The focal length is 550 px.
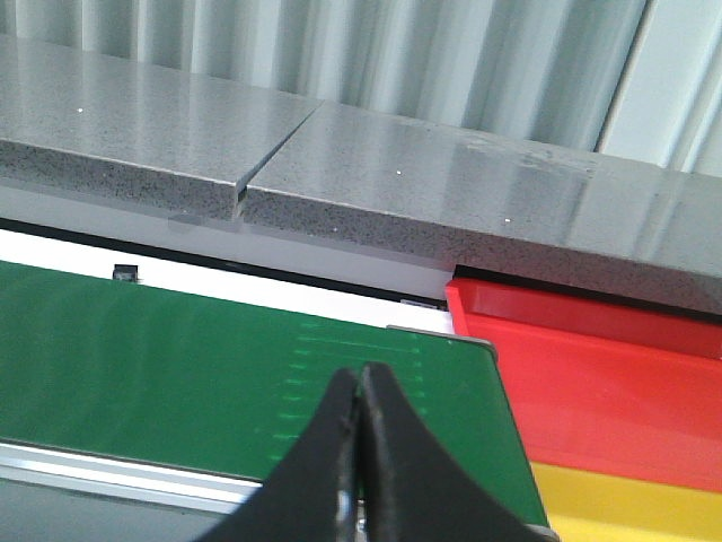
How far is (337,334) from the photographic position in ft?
1.19

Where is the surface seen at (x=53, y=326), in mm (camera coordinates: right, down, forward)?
(-172, 39, 317)

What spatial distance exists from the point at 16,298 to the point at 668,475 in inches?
16.29

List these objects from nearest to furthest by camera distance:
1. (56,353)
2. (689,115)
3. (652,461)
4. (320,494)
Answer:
(320,494)
(56,353)
(652,461)
(689,115)

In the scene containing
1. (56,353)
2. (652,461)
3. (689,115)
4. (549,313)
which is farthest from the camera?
(689,115)

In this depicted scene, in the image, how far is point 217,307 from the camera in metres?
0.37

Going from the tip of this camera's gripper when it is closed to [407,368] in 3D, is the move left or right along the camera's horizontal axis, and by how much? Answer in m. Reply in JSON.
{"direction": "right", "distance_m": 0.028}

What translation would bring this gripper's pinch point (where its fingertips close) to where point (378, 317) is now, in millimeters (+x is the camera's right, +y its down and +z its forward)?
(17, 26, 418)

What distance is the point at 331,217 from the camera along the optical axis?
0.53 meters

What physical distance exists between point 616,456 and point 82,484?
351 millimetres

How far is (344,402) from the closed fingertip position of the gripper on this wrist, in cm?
2.3

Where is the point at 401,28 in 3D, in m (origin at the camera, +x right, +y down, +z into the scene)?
(0.080, -0.423, 1.031)

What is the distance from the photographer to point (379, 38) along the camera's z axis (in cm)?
106.2

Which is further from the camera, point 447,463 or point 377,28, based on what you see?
point 377,28

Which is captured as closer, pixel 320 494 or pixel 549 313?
pixel 320 494

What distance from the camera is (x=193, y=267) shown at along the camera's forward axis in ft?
1.83

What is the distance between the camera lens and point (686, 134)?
1.02m

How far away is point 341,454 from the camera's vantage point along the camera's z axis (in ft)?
0.26

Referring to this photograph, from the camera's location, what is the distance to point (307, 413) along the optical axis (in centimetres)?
29.0

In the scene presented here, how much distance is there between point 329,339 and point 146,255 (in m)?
0.29

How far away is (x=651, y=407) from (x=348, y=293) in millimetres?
292

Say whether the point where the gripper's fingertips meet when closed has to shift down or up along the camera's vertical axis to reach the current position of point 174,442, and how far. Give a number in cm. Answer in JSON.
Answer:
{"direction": "down", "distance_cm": 5.2}

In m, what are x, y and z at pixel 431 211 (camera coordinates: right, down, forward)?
(0.073, -0.046, 0.550)

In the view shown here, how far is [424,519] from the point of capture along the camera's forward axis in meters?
0.06

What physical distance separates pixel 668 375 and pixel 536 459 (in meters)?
0.26

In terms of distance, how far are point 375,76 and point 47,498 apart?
965mm
